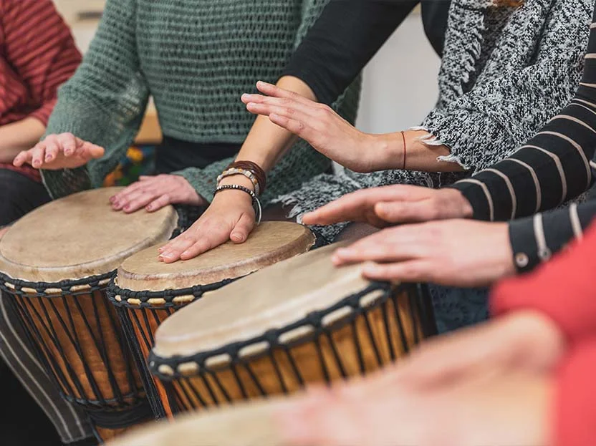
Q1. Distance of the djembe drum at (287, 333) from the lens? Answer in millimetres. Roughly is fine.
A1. 1052 mm

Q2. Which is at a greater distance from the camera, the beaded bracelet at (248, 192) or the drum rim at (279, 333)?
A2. the beaded bracelet

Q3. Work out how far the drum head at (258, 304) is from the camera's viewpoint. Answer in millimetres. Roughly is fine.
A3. 1076 mm

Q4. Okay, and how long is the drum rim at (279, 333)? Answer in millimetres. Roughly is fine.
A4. 290 mm

